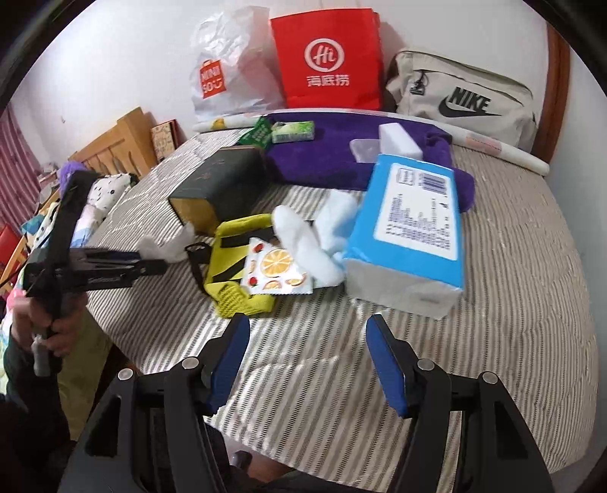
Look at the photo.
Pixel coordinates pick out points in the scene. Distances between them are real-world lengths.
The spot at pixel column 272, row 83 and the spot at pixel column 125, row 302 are 0.564 m apart.
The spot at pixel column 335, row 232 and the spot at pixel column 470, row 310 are 0.147 m apart.
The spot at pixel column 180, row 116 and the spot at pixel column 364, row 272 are 0.960 m apart.
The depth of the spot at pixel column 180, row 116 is 0.700 m.
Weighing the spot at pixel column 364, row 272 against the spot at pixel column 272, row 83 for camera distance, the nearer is the spot at pixel column 364, row 272.
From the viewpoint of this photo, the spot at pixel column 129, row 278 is 0.170 m away.
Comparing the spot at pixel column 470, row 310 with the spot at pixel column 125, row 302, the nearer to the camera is the spot at pixel column 470, row 310.
